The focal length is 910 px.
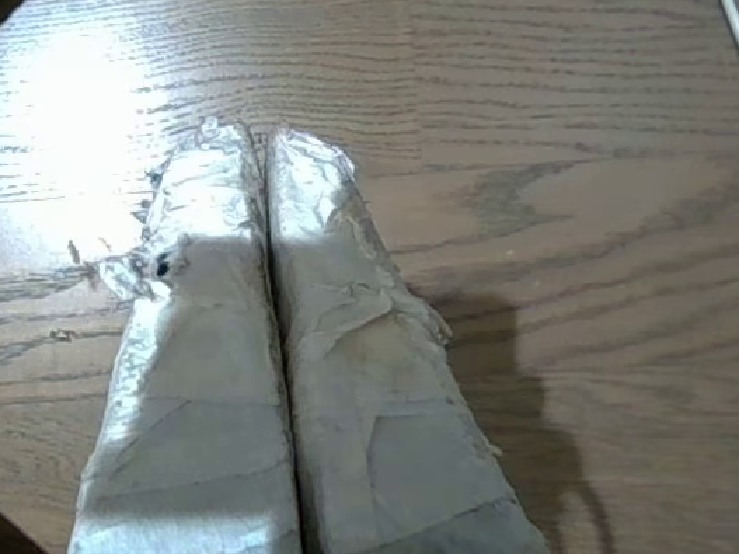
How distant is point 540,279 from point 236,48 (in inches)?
9.71

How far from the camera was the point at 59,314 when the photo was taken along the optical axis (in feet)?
1.863

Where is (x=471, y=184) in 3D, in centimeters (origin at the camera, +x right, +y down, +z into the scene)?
(6.2, -6.0, 60.4)

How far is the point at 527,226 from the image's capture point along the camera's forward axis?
610 millimetres

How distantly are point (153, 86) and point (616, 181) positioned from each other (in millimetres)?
304

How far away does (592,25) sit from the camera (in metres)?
0.612

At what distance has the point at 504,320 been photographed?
61.1cm

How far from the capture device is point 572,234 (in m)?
0.615

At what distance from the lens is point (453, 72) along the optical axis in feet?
1.970

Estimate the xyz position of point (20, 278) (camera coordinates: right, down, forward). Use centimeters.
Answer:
(-22.9, 0.3, 56.3)

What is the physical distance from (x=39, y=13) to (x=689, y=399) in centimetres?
48.9

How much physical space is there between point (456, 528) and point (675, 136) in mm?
591

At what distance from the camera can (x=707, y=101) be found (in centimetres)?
62.4

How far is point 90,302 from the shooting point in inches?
22.47

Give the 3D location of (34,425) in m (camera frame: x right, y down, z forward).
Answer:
(-0.220, 0.100, 0.568)

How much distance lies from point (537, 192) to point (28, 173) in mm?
331

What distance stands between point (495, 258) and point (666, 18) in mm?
190

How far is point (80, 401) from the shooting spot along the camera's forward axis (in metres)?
0.572
